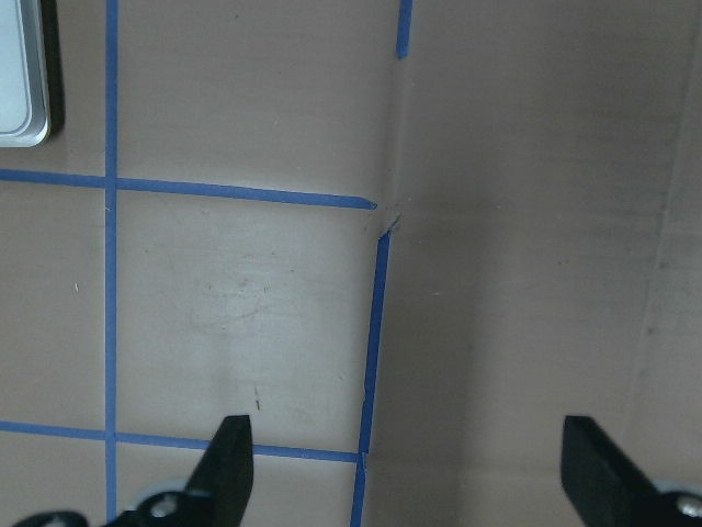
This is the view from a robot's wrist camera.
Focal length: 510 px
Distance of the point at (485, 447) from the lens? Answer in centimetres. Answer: 48.2
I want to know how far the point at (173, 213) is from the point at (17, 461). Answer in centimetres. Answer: 29.2
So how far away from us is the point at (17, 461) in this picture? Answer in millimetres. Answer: 489
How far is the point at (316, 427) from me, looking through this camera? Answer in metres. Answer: 0.479
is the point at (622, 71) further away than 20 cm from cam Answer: Yes.
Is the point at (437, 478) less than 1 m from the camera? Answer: Yes.
